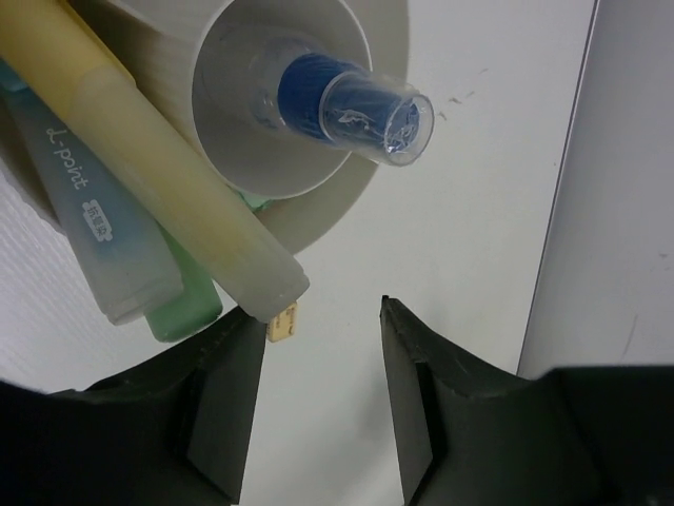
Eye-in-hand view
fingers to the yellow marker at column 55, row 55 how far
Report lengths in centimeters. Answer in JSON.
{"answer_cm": 10.3}

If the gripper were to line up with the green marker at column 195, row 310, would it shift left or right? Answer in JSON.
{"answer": "left"}

